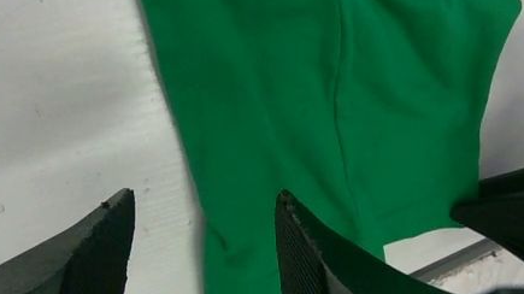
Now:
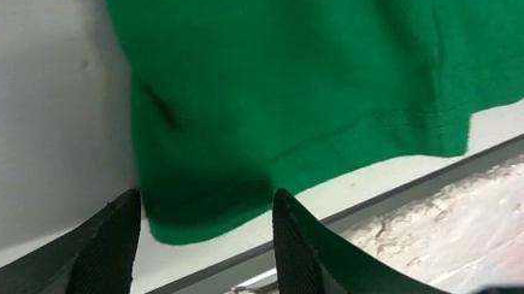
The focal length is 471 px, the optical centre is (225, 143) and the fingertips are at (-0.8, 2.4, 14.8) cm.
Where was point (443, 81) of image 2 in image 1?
[361, 223]
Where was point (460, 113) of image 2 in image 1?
[376, 243]
